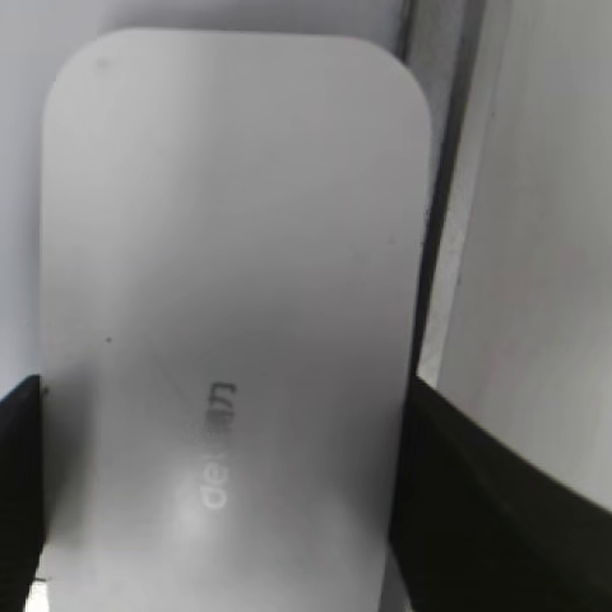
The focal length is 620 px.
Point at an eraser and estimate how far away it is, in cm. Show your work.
Location: (227, 255)
Opposite edges: (41, 305), (414, 306)
Apparent size = √((414 - 41)² + (306 - 305)²) = 373 px
Real size ≈ 5.9 cm
Distance = focal length × real size / apparent size = 620 × 5.9 / 373 = 9.8 cm
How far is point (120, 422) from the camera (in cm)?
10.1
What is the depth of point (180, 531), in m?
0.10
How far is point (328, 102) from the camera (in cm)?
9.4
